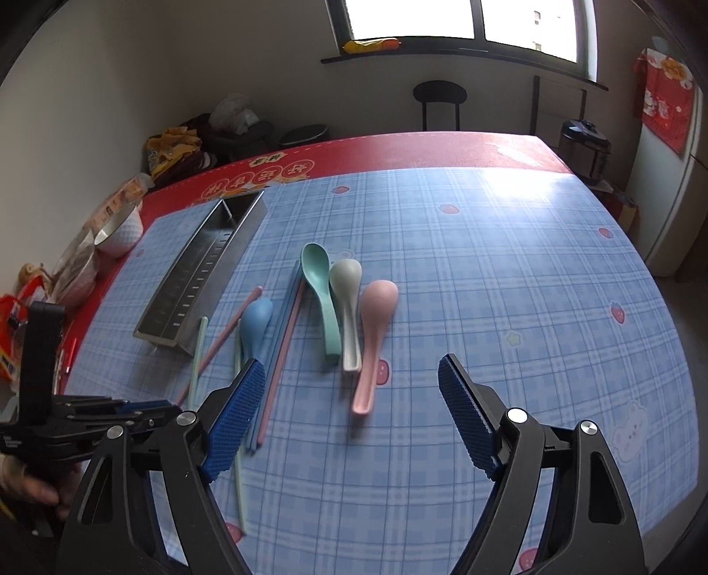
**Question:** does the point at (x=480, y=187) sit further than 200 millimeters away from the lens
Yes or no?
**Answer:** yes

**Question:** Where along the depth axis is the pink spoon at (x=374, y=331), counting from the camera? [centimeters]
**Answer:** It's about 24.8 centimeters away.

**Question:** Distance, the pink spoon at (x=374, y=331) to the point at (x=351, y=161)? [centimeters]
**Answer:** roughly 39.2 centimeters

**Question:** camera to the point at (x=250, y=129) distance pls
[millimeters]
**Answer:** Its depth is about 1005 millimeters.

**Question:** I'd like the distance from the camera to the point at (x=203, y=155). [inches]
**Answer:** Its depth is about 33.9 inches.

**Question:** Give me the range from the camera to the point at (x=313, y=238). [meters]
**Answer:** Depth: 0.365 meters.

